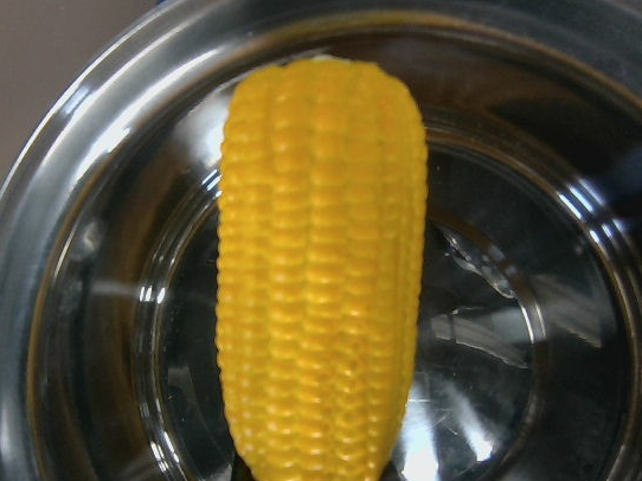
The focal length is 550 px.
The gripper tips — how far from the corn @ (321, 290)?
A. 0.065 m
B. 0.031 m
A. 0.065 m
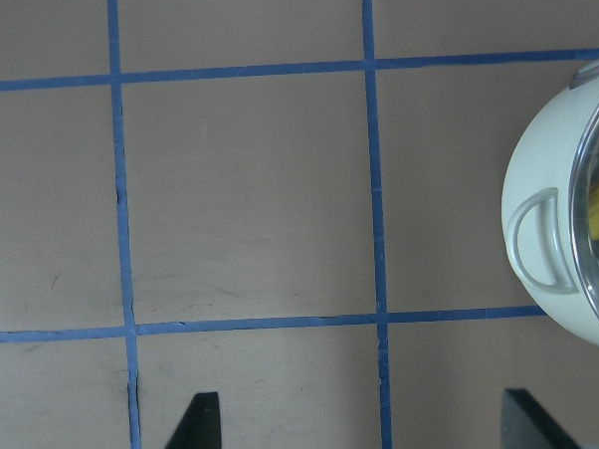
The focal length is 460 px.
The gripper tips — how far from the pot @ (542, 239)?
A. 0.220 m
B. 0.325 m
A. 0.220 m
